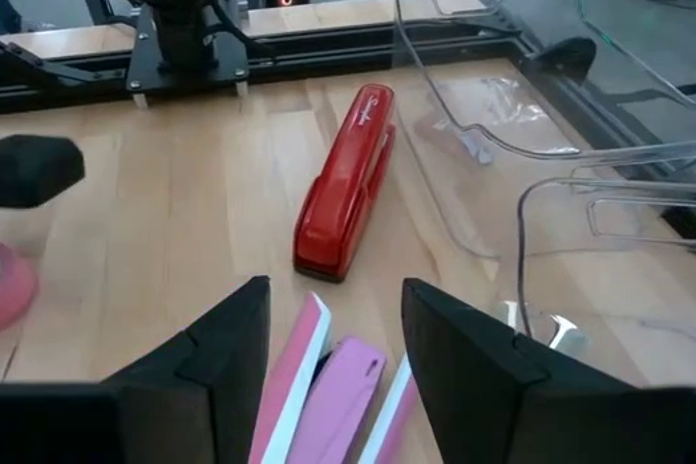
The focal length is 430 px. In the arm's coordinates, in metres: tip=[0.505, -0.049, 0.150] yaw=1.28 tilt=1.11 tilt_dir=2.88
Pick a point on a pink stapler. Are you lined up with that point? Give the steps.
Pink stapler: pixel (335, 379)
Spot straight below the gripper: (334, 447)
Offset right in the picture: about 0.003 m
Offset up in the picture: about 0.033 m
Picture right, in the arm's axes = (cos(yaw), sin(yaw)) = (cos(1.28), sin(1.28)) = (0.287, 0.958)
Picture up, in the arm's axes = (-sin(yaw), cos(yaw)) = (-0.958, 0.287)
Move = offset right * picture right + offset up * picture up = 0.003 * (0.287, 0.958) + 0.033 * (-0.958, 0.287) = (-0.031, 0.012) m
New position = tip + move = (0.505, -0.049) + (-0.031, 0.012) = (0.474, -0.037) m
Length of the move = sqrt((-0.031)^2 + 0.012^2) = 0.033 m
Lined up (within 0.02 m)? 0.033 >= 0.02, so no
